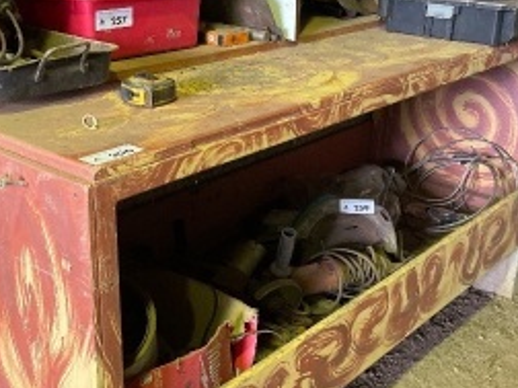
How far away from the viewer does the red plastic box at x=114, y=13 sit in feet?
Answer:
7.0 feet
